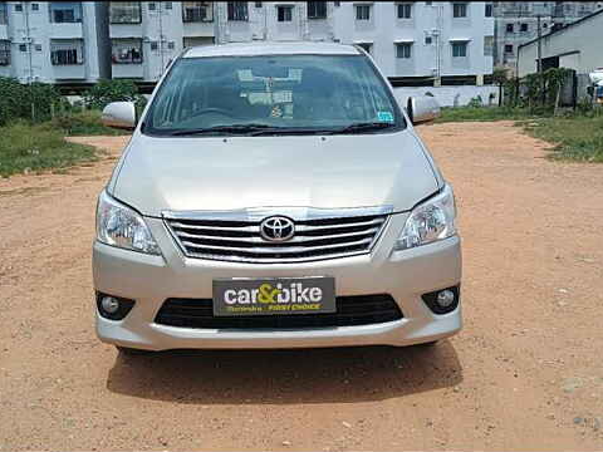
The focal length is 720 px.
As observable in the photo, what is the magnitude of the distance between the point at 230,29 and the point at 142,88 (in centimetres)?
714

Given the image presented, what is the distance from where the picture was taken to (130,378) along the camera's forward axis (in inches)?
141

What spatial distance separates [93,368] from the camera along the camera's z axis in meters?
3.71

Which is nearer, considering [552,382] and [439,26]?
[552,382]

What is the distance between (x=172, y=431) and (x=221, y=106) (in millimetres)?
1999

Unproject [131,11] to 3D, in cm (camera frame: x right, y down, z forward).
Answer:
(-1113, -1401, 4671)

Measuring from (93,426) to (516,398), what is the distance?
1901 mm

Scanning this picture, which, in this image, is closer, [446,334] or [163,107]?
[446,334]

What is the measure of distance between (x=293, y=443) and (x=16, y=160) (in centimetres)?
1379

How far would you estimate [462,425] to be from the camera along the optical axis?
10.1ft

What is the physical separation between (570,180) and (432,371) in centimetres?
724

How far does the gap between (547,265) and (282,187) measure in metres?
3.04

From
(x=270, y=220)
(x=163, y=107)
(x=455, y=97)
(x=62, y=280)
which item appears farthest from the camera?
(x=455, y=97)

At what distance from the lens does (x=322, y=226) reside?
3153mm

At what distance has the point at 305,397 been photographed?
335 centimetres

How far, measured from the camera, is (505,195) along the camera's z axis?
8.90m

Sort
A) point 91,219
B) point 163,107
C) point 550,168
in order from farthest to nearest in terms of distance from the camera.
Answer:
point 550,168 → point 91,219 → point 163,107

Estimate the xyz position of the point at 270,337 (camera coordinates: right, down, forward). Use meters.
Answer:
(-0.13, 0.48, 3.11)

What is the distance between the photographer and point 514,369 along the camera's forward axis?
12.0ft

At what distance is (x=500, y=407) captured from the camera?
3.24 m

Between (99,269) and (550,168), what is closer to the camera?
(99,269)

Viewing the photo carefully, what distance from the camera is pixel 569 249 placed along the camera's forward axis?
6.03m

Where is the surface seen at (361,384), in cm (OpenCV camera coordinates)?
(29, 77, 350)
